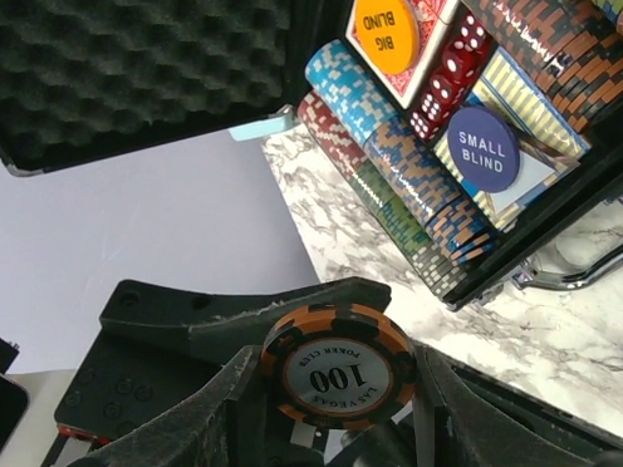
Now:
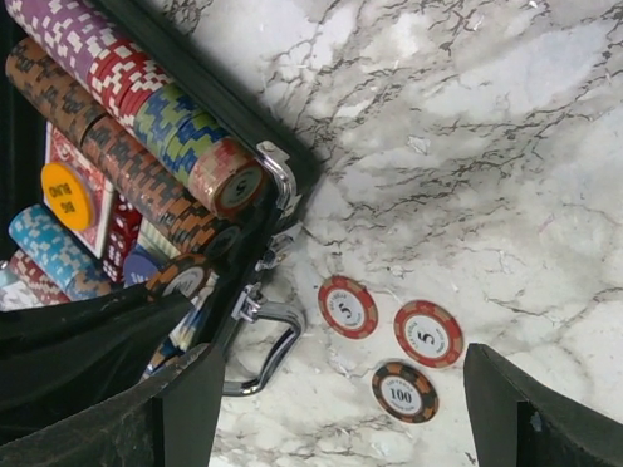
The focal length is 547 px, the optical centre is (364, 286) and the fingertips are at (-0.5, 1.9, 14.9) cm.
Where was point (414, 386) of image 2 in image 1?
out of view
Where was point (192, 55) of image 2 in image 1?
out of view
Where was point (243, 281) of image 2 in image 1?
out of view
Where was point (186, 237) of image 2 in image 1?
[583, 91]
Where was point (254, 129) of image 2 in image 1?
out of view
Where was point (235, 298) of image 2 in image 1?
[621, 177]
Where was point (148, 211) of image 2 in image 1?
[528, 50]
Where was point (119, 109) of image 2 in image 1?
out of view
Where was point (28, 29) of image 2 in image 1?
out of view
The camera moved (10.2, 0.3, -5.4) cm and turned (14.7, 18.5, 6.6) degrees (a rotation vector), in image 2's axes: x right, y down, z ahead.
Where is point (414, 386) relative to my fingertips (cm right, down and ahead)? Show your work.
In image 1: out of view, so can't triangulate
Depth by eye ≈ 30.8 cm
Right of the camera = (x − centre x) × depth / focal length = (414 − 364) × 30.8 / 547 = 2.8 cm
Down from the camera = (y − centre y) × depth / focal length = (386 − 286) × 30.8 / 547 = 5.6 cm
From the fingertips = (right, down, depth) − fingertips = (2.8, 5.6, 30.8) − (-0.5, 1.9, 14.9) = (3.3, 3.7, 15.9) cm
Between the fingers? no
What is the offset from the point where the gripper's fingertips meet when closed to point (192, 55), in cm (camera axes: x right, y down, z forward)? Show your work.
In image 1: out of view, so can't triangulate
Depth by eye ≈ 26.9 cm
Right of the camera = (x − centre x) × depth / focal length = (192 − 364) × 26.9 / 547 = -8.5 cm
Down from the camera = (y − centre y) × depth / focal length = (55 − 286) × 26.9 / 547 = -11.4 cm
From the fingertips = (right, down, depth) − fingertips = (-8.5, -11.4, 26.9) − (-0.5, 1.9, 14.9) = (-8.0, -13.3, 12.0) cm
Between the fingers? no
